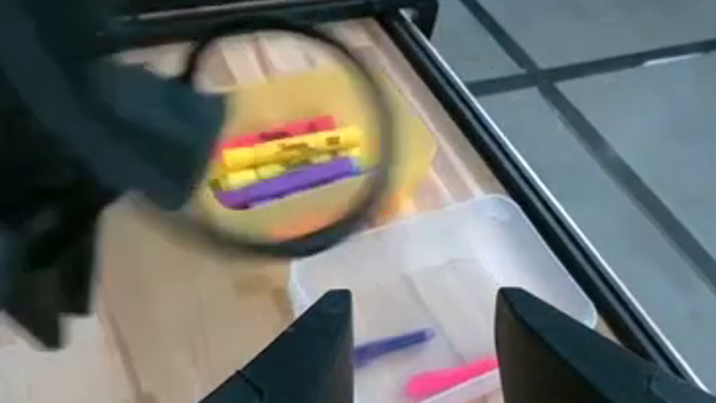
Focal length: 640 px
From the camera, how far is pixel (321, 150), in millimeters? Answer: 542 mm.
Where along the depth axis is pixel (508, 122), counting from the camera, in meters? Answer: 2.031 m.
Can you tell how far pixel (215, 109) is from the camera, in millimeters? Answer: 259 mm.
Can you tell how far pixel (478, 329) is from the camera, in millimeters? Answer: 486 mm.
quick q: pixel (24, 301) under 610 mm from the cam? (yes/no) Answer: Yes.
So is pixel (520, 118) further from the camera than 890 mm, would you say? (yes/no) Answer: Yes.
